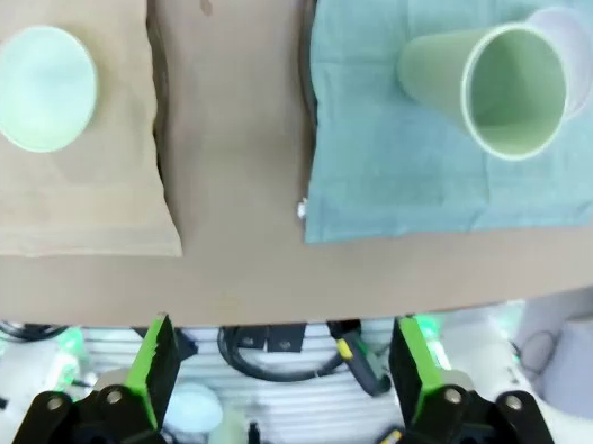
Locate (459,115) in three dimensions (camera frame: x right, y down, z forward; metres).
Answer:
(0.102, -0.066, 0.236)

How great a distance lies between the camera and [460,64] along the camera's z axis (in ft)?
0.718

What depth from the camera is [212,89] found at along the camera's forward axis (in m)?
0.365

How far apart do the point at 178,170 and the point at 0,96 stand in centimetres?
19.3

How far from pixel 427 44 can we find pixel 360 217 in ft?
0.611

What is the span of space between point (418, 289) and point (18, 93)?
48.1 cm

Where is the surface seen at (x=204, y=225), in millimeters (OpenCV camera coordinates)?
(-97, 4, 425)

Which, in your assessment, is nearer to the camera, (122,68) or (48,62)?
(48,62)

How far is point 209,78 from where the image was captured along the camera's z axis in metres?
0.360

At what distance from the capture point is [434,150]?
15.68 inches

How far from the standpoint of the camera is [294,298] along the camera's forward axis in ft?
1.555

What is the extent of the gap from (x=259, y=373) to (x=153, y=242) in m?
0.387

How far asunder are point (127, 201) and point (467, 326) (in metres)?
0.597

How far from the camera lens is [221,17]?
13.23 inches

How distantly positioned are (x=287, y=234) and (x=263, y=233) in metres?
0.025

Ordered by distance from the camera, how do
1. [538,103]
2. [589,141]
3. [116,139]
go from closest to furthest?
1. [538,103]
2. [116,139]
3. [589,141]

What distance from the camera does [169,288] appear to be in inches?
17.91

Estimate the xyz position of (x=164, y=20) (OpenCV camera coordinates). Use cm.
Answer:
(-11.9, -18.5, 33.2)

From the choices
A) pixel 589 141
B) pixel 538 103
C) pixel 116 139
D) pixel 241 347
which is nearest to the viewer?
pixel 538 103

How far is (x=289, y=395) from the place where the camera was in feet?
2.460

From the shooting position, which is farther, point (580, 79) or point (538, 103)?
point (580, 79)

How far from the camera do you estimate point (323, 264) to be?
1.499ft
